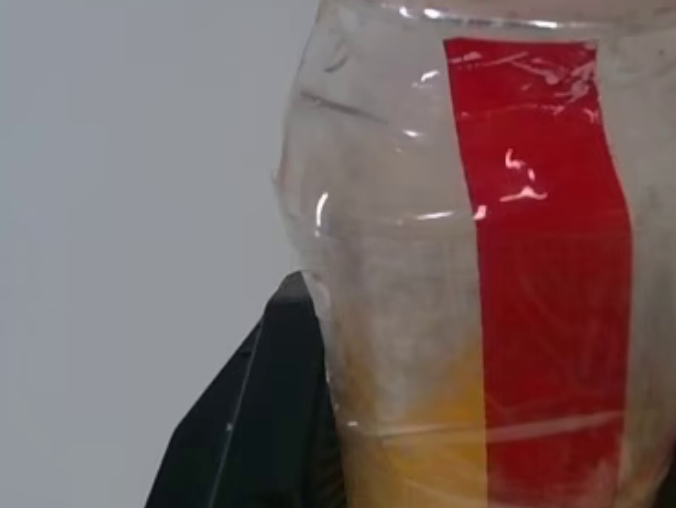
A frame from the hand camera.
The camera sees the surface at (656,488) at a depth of 6.9 cm.
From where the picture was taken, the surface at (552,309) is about 5.8 cm away.
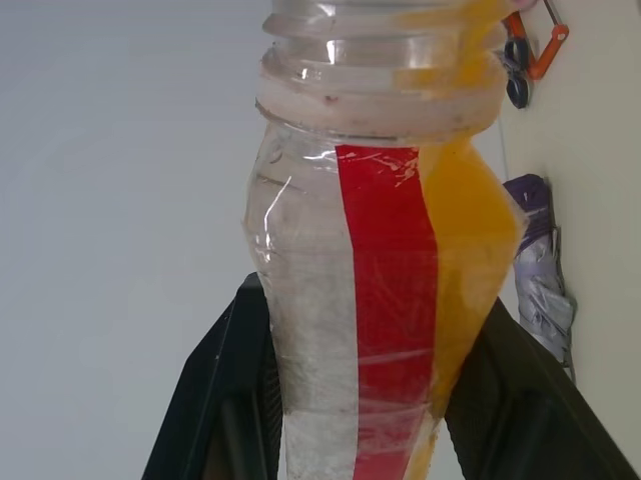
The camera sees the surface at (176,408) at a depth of 6.0 cm.
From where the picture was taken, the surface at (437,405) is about 7.5 cm away.
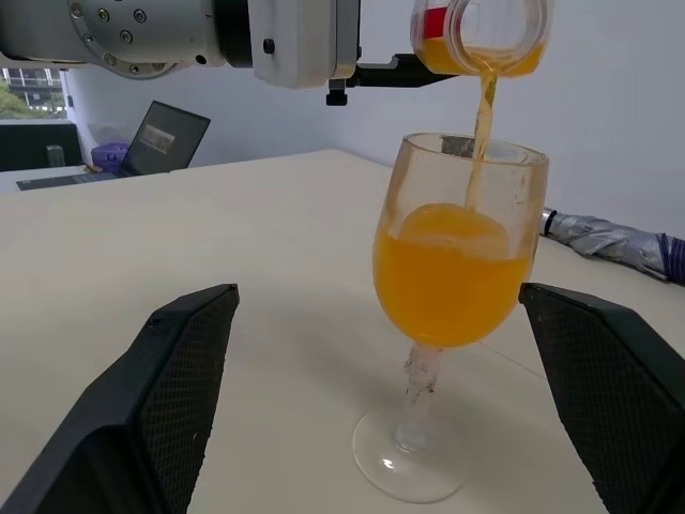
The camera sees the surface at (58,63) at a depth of 20.7 cm.
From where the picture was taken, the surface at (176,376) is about 6.9 cm away.
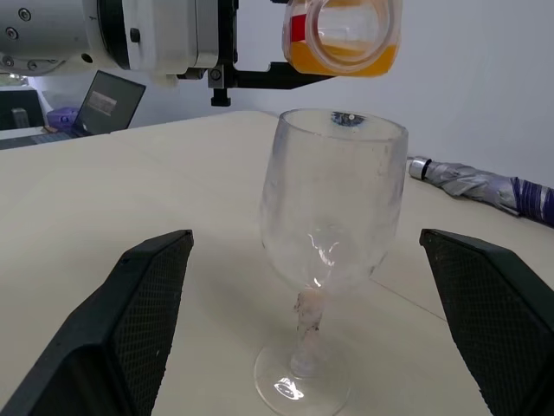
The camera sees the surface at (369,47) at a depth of 13.8 cm.
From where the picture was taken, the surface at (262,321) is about 27.5 cm away.
